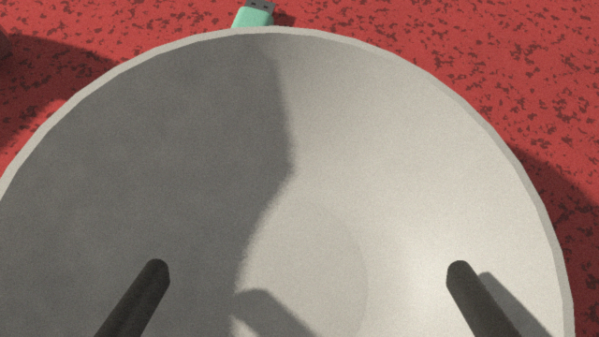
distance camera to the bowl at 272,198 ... 157 millimeters
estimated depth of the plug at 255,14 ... 186 millimeters
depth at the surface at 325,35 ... 137 millimeters
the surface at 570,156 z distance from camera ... 180 millimeters
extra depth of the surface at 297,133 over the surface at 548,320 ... 48 millimeters
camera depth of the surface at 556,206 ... 170 millimeters
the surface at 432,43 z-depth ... 200 millimeters
